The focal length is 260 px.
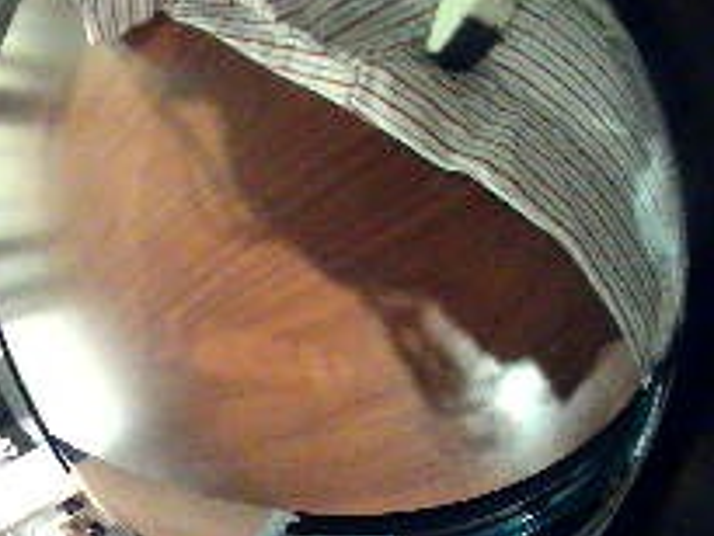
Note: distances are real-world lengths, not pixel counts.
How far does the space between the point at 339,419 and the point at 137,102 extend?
162 millimetres

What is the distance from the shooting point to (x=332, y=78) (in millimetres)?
69

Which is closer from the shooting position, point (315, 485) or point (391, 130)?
point (391, 130)

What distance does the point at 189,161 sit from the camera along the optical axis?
3.11 inches

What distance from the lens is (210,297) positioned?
9.1 centimetres

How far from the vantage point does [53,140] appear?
0.078m

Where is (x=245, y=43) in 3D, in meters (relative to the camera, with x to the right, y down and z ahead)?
(-0.028, -0.076, 0.064)

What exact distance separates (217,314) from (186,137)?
0.073 meters

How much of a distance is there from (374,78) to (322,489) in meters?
0.165

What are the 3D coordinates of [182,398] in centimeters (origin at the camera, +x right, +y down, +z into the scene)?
(-8.3, 7.2, 10.7)

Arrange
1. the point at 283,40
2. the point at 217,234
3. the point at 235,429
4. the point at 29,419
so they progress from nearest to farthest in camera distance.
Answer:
the point at 283,40 < the point at 217,234 < the point at 235,429 < the point at 29,419

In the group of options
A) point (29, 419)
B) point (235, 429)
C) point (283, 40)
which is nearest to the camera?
point (283, 40)

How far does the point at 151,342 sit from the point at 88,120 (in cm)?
13.4

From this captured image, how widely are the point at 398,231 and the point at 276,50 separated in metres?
0.067

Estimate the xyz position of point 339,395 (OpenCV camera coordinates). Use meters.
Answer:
(-0.003, 0.046, 0.094)

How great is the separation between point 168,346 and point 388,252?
107 millimetres

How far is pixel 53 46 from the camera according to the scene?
0.059 m

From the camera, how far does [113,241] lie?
9.0 cm

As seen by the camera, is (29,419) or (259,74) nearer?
(259,74)

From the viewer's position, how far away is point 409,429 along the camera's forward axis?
0.095 m

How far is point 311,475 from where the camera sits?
0.349ft

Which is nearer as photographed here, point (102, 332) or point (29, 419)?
point (102, 332)

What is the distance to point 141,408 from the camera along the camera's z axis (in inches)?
4.55
